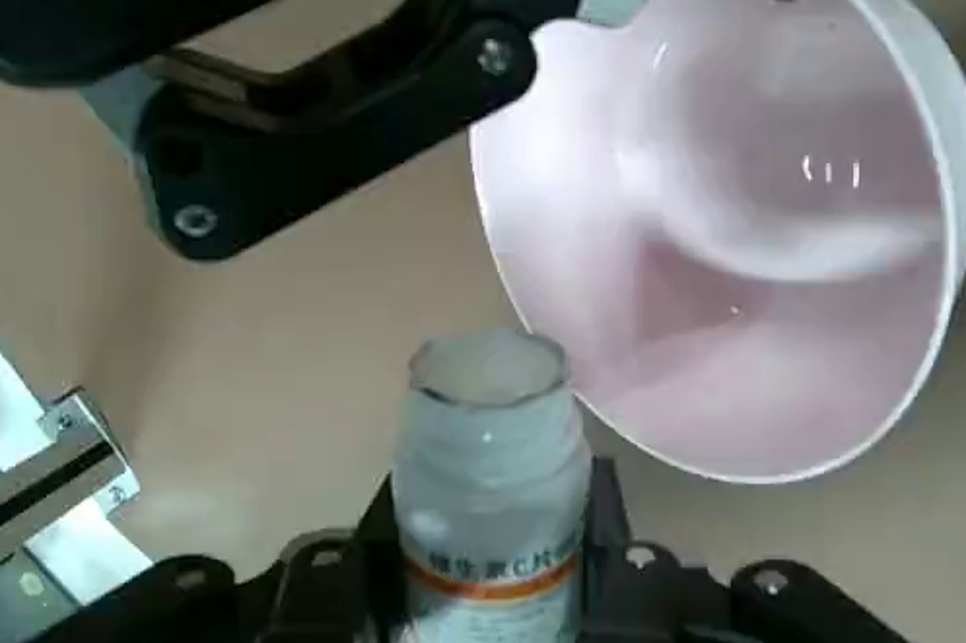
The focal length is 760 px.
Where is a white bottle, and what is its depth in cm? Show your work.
Position in the image: (494, 455)
Edges: (397, 514), (582, 514)
Span in pixels = 582 − 397 = 185 px
Real span ≈ 2.9 cm
Distance from the camera = focal length × real span / span in pixels = 760 × 2.9 / 185 = 11.9 cm
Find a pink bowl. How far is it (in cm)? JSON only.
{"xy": [714, 187], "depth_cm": 21.2}
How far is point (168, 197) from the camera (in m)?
0.103
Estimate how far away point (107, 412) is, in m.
0.486
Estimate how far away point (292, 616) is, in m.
0.093
